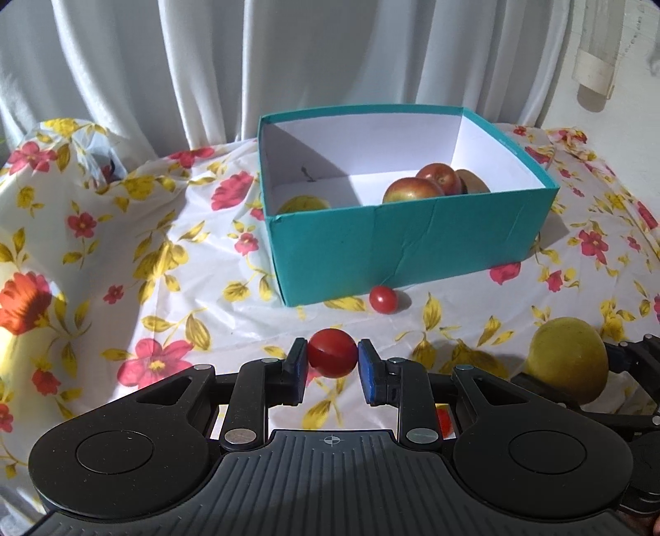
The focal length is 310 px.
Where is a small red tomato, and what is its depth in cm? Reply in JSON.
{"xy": [331, 349], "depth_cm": 13.7}
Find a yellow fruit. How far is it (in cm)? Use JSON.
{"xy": [567, 356], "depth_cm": 13.7}
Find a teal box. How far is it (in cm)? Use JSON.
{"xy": [342, 155], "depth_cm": 40.2}
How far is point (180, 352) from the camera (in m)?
0.258
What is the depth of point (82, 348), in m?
0.253
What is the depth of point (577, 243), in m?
0.341
